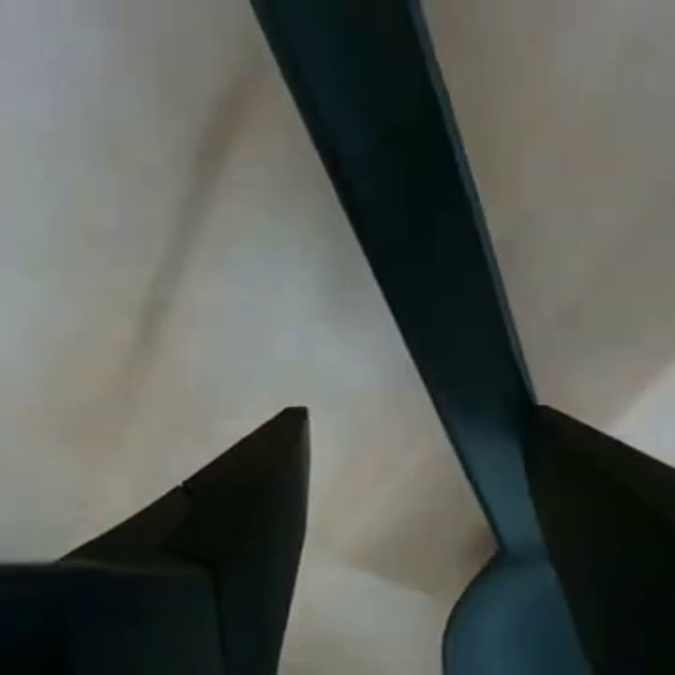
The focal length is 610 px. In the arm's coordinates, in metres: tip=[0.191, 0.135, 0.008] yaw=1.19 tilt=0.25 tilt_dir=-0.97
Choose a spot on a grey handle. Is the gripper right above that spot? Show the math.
Grey handle: pixel (404, 244)
Where the gripper would land: (432, 421)
Error right in the image ~ -0.007 m
Error up in the image ~ 0.035 m
Image right, in the arm's axes = (cos(yaw), sin(yaw)) = (cos(1.19), sin(1.19)) = (0.372, 0.928)
Image up, in the arm's axes = (-sin(yaw), cos(yaw)) = (-0.928, 0.372)
Move = error right * image right + error up * image up = -0.007 * (0.372, 0.928) + 0.035 * (-0.928, 0.372) = (-0.035, 0.007) m
Goal = tip + move = (0.191, 0.135) + (-0.035, 0.007) = (0.156, 0.142) m
Length of the move = sqrt((-0.035)**2 + 0.007**2) = 0.036 m
Lined up (within 0.02 m)? 0.036 >= 0.02, so no
